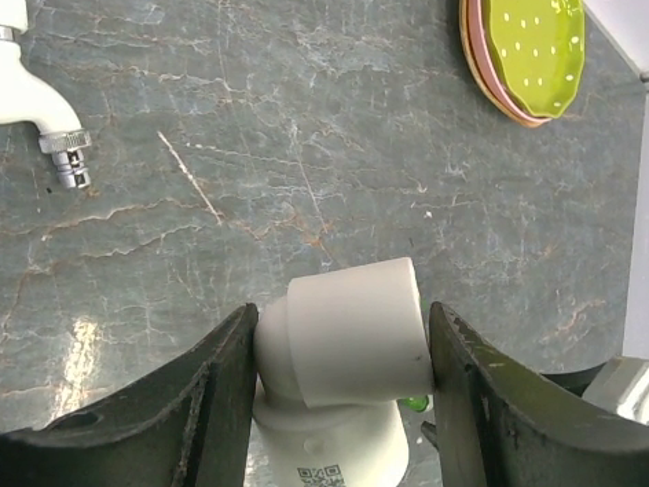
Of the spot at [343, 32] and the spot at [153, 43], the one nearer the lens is the spot at [153, 43].
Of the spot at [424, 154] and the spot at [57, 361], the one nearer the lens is the spot at [57, 361].
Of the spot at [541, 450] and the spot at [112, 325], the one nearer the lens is the spot at [541, 450].
